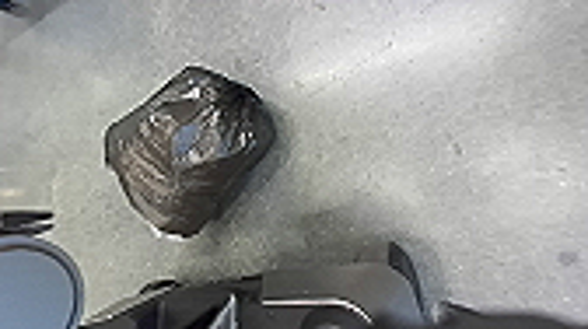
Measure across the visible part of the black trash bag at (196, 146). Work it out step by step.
Actual span ≈ 31.9 cm
Edges: (131, 196), (257, 100)
Apparent span = √((257 − 131)² + (196 − 100)²) = 158 px
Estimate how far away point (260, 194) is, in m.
0.738
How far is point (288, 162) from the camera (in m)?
0.707
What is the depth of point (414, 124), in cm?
58.9
